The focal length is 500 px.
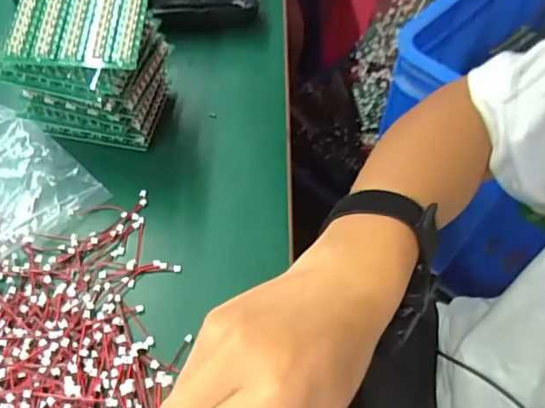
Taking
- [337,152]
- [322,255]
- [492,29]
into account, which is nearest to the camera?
[322,255]

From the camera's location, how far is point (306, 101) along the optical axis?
37.58 inches

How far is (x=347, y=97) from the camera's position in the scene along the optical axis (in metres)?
0.93

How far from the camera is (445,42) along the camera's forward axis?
2.142ft

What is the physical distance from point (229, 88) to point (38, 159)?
0.18m

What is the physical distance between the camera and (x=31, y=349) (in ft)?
0.99

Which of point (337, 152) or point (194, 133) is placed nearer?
point (194, 133)

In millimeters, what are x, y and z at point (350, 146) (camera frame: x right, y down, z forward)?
(133, -93, 895)

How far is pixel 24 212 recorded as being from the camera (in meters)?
0.38

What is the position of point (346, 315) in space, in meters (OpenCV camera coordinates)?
(0.033, 0.052, 0.223)

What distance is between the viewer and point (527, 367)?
1.308ft

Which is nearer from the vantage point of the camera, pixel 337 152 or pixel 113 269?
pixel 113 269

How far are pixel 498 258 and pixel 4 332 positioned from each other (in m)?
0.59

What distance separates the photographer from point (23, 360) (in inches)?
11.72

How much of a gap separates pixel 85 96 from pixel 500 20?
658 mm

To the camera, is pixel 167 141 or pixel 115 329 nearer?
pixel 115 329

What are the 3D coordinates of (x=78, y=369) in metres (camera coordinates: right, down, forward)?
(-0.125, 0.106, 0.300)

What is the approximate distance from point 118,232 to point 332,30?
103.5cm

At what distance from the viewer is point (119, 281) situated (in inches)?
13.59

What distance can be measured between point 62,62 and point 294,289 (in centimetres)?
22.4

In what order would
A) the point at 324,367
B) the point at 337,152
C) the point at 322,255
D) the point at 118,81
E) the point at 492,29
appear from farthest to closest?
the point at 337,152 → the point at 492,29 → the point at 118,81 → the point at 322,255 → the point at 324,367

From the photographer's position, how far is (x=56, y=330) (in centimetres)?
31.0

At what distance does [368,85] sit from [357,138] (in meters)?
0.09
